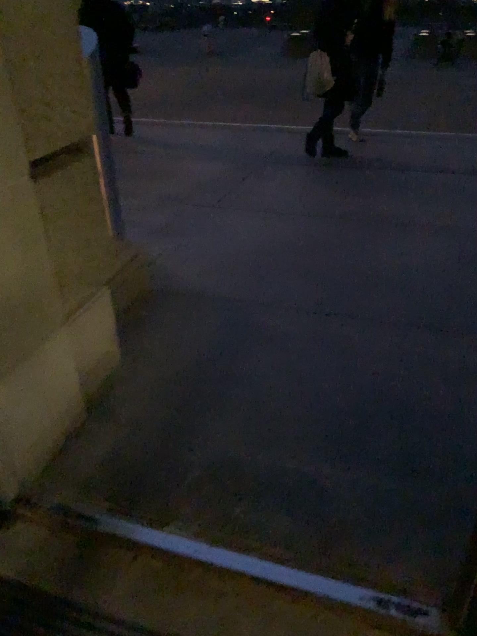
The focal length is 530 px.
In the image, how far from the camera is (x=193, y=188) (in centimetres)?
464

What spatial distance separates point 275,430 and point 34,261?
3.43ft

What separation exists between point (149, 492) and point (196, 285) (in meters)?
1.50

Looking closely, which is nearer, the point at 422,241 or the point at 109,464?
the point at 109,464

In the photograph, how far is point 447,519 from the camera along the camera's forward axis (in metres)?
1.61

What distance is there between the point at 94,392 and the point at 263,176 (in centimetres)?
333

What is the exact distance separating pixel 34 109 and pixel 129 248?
1.09 metres

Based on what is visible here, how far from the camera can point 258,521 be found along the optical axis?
5.34 feet

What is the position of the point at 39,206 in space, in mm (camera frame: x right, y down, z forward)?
(-591, -314, 1581)

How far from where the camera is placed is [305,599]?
1.46 m

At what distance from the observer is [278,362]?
93.4 inches

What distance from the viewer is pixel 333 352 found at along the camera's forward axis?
243 cm

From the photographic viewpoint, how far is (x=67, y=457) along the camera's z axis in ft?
6.15

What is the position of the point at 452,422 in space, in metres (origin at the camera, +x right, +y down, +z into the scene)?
(0.81, 0.42, 2.00)

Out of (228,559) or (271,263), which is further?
(271,263)

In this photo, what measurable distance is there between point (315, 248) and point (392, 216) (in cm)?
84

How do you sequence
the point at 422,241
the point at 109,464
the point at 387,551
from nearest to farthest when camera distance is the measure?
1. the point at 387,551
2. the point at 109,464
3. the point at 422,241

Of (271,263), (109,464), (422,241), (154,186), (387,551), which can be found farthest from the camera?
(154,186)

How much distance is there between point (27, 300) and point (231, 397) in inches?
36.3

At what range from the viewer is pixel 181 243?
3.60 metres

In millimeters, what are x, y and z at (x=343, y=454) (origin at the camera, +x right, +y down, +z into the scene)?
(373, 508, 1872)

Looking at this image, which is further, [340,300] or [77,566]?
[340,300]

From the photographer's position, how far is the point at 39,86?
153 centimetres
